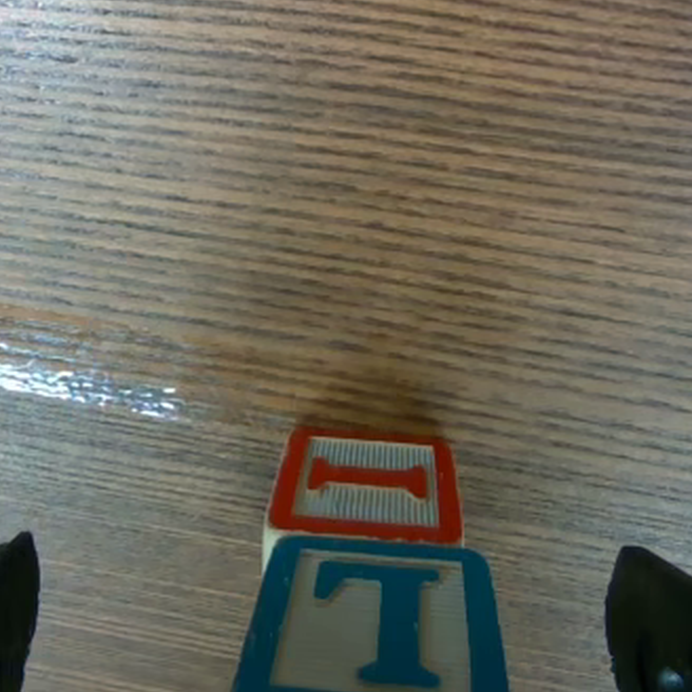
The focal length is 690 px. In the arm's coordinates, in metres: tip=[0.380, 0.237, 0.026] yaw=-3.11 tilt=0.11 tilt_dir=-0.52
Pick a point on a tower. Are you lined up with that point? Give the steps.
Tower: at (372, 581)
Going straight down, the gripper lands at: (321, 578)
Offset right in the picture ~ 0.007 m
Offset up in the picture ~ 0.002 m
Picture right, in the arm's axes = (cos(yaw), sin(yaw)) = (cos(-3.11), sin(-3.11)) = (-1.000, -0.032)
Picture up, in the arm's axes = (-sin(yaw), cos(yaw)) = (0.032, -1.000)
Move = offset right * picture right + offset up * picture up = 0.007 * (-1.000, -0.032) + 0.002 * (0.032, -1.000) = (-0.007, -0.002) m
Goal = tip + move = (0.380, 0.237) + (-0.007, -0.002) = (0.373, 0.235) m
Distance to move = sqrt((-0.007)**2 + (-0.002)**2) = 0.007 m
Lined up (within 0.02 m)? 0.007 < 0.02, so yes
